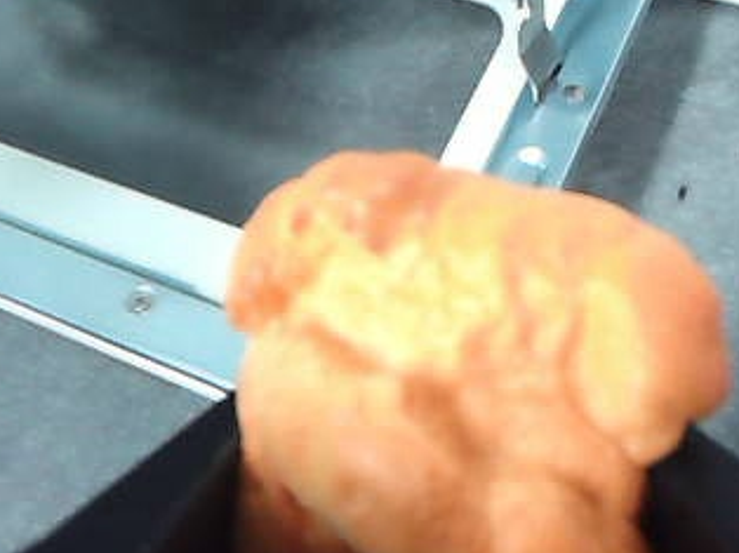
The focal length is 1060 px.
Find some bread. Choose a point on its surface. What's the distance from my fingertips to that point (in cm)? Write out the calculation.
Where the fingertips would meet: at (441, 413), depth: about 12.3 cm
Bread: at (474, 396), depth: about 9.6 cm
Forward = object depth - fingertip depth = 9.6 - 12.3 = -2.7 cm
Right of the fingertips: about 0.3 cm
Down from the fingertips: about -0.8 cm
Total distance = sqrt(forward^2 + right^2 + down^2) = sqrt((-2.7)^2 + 0.3^2 + (-0.8)^2) = 2.8 cm
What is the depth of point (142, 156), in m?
0.346
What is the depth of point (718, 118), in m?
0.315
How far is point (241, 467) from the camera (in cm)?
10.4
